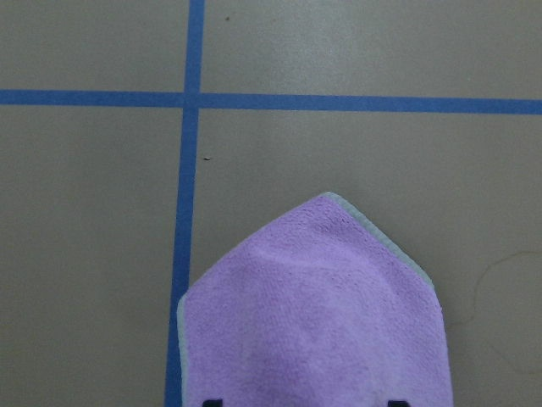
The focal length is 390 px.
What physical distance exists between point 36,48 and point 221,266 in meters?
0.187

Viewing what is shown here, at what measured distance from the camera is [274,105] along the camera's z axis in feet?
0.814

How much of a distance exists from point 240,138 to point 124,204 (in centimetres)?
8.2

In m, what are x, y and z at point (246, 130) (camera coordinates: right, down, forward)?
(-0.016, -0.045, 0.246)

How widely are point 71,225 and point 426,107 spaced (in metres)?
0.231

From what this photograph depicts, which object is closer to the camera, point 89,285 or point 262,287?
point 262,287

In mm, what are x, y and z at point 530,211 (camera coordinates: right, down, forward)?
(159, 6, 240)

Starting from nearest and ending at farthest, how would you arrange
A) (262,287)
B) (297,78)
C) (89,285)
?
(262,287), (89,285), (297,78)

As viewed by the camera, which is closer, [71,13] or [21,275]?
[21,275]

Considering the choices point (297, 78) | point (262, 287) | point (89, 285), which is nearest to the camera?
point (262, 287)

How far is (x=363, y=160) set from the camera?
0.244m

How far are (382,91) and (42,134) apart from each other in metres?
0.215

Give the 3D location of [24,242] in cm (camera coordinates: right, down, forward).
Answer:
(-14.7, 2.4, 23.2)

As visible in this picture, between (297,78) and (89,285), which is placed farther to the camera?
(297,78)

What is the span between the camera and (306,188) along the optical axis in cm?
24.0

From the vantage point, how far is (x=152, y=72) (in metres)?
0.250

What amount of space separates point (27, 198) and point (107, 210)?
49 millimetres

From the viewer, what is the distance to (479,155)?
245 mm

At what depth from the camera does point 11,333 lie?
0.735 ft

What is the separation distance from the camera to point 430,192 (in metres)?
0.241

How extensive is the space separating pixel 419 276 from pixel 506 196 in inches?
3.15

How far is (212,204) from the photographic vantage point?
23.8 centimetres

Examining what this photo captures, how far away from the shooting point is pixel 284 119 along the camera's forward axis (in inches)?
9.73
